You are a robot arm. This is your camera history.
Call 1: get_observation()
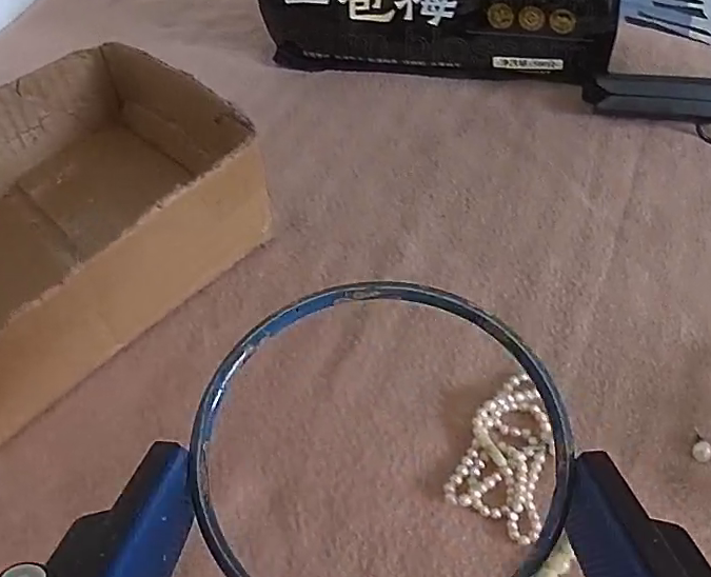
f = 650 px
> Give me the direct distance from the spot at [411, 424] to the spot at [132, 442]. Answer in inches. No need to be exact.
5 inches.
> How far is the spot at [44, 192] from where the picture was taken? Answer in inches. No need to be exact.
14 inches.
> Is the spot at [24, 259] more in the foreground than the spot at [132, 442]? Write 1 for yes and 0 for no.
0
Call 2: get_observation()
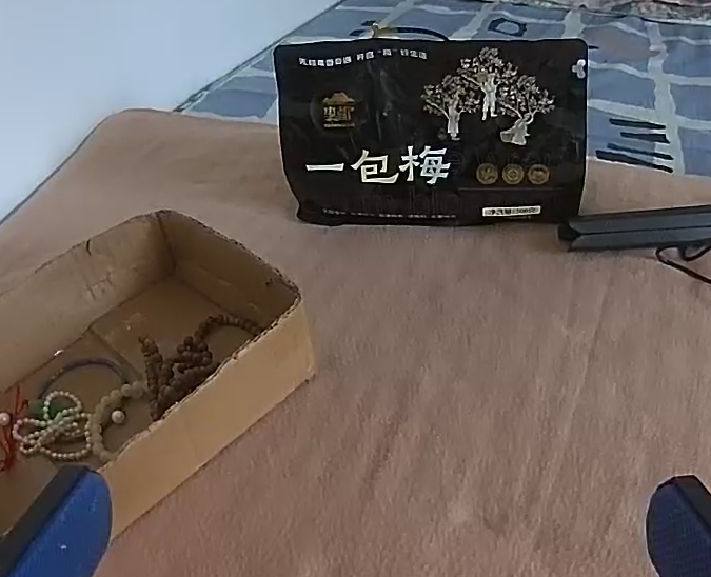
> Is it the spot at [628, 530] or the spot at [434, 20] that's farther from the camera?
The spot at [434, 20].
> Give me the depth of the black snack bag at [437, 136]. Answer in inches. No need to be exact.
19 inches.
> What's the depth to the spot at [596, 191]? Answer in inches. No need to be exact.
21 inches.
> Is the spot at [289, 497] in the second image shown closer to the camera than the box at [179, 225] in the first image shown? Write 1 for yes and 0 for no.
0
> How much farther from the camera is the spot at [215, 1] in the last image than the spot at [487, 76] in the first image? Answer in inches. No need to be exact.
17 inches.
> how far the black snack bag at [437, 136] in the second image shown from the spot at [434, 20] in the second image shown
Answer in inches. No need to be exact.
24 inches.
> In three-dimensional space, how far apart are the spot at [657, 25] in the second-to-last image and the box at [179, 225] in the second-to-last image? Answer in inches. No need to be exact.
18 inches.
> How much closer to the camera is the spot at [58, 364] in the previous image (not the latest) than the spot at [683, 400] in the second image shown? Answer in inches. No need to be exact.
4 inches.
